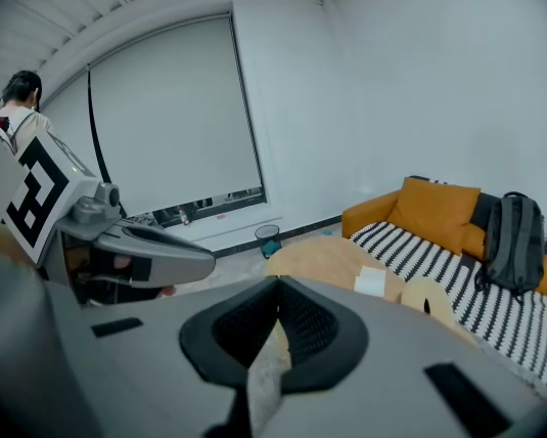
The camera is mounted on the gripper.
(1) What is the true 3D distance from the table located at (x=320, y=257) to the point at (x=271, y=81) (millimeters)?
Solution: 1497 millimeters.
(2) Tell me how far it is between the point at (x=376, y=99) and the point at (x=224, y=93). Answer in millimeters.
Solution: 1427 millimeters.
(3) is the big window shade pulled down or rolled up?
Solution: mostly pulled down
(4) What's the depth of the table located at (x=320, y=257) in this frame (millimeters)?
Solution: 721 millimeters.
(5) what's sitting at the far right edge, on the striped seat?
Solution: It's a dark grey backpack.
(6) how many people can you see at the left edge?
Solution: one
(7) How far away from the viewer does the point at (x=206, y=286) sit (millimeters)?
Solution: 1282 millimeters.
